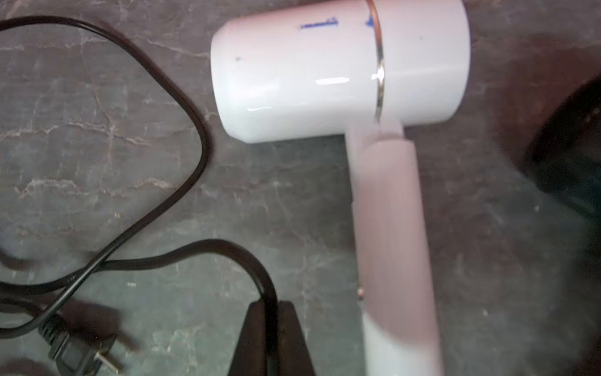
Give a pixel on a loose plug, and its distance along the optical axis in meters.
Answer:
(79, 361), 0.158 meters

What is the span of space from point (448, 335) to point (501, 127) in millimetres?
117

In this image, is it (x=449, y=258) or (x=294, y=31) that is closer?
(x=294, y=31)

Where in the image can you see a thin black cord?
(175, 256)

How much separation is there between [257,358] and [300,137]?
11.1 cm

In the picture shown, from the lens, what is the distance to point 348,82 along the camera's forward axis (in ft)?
0.449

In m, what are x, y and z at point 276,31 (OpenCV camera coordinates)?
(-0.012, -0.070, 0.134)

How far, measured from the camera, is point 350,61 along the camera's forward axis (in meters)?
0.133

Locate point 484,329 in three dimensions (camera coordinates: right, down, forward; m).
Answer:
(0.094, 0.067, 0.173)

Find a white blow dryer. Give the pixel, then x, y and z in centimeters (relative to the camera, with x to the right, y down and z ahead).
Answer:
(340,62), at (1.8, -5.4, 13.4)

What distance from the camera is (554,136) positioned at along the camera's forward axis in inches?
6.42

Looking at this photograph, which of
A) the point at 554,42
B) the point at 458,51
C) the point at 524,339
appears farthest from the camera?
the point at 554,42

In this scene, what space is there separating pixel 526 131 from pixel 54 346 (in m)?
0.293

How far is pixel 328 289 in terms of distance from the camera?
6.93 inches

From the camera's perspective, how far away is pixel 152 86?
0.201 meters

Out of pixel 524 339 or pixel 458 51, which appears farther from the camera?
pixel 524 339

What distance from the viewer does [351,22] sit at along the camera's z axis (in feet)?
0.431

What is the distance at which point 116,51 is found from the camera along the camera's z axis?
208 mm

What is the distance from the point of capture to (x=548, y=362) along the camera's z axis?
17.0 centimetres
